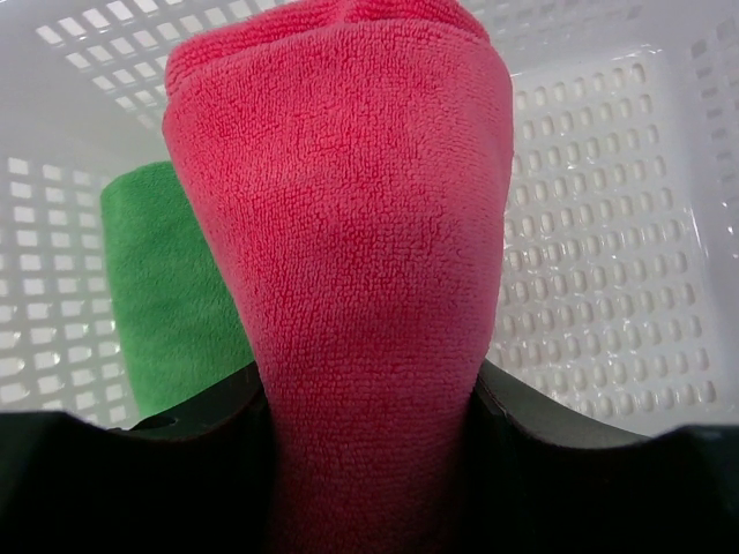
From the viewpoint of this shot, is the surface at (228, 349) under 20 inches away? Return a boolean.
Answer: True
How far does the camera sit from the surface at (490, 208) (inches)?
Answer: 4 inches
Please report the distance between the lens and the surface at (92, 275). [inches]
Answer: 8 inches
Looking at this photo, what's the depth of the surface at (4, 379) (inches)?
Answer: 7 inches
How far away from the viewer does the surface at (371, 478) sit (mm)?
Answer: 91 millimeters
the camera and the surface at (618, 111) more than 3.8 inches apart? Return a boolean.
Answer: True
